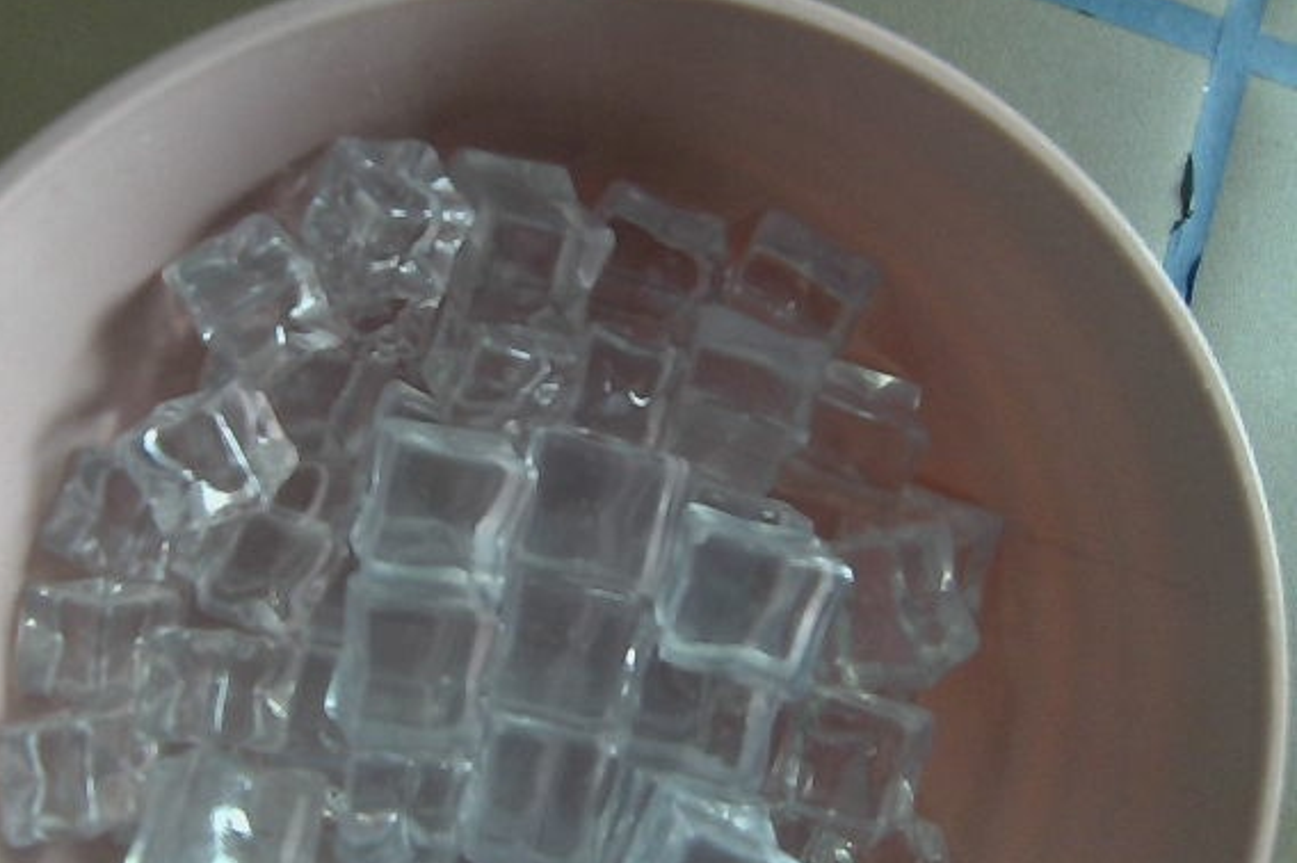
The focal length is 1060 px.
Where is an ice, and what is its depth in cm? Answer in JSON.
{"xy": [71, 763], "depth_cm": 16.7}
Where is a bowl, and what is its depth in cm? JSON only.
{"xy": [1106, 772], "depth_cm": 17.6}
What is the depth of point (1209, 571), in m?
0.159
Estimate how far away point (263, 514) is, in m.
0.169
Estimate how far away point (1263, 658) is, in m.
0.155
